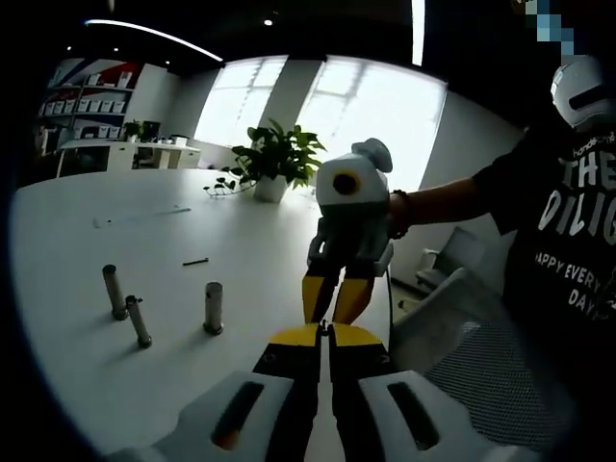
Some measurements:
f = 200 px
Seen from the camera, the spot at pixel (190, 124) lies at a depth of 333.8cm.
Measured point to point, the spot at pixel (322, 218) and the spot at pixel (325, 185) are 4.7cm apart.
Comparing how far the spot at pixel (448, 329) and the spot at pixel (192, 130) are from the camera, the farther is the spot at pixel (192, 130).
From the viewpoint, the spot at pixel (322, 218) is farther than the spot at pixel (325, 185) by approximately 3.4cm.
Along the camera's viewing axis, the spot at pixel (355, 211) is 21.4cm out.
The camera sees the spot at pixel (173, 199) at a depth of 51.8cm.
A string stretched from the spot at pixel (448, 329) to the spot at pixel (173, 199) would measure 75.8cm.
